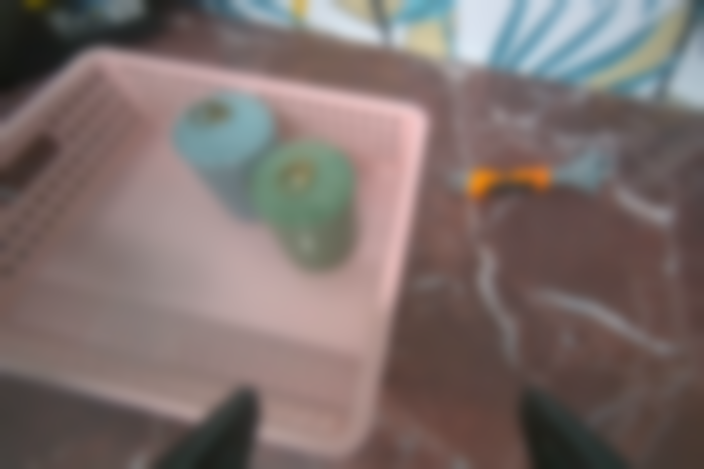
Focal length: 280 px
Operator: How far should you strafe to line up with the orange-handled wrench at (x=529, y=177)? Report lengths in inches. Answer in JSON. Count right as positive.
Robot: {"right_in": 6.3}
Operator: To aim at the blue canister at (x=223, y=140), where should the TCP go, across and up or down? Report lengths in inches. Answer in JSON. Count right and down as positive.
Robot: {"right_in": -5.2, "down_in": -2.3}
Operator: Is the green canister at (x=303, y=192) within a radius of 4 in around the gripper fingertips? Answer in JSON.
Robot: {"value": false}
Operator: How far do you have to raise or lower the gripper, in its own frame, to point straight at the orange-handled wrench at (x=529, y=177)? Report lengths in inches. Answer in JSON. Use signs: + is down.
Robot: {"down_in": -0.3}
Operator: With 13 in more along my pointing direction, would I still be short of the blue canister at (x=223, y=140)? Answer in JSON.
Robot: {"value": false}
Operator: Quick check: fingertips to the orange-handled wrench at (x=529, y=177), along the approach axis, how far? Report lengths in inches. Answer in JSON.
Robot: {"value_in": 10.0}
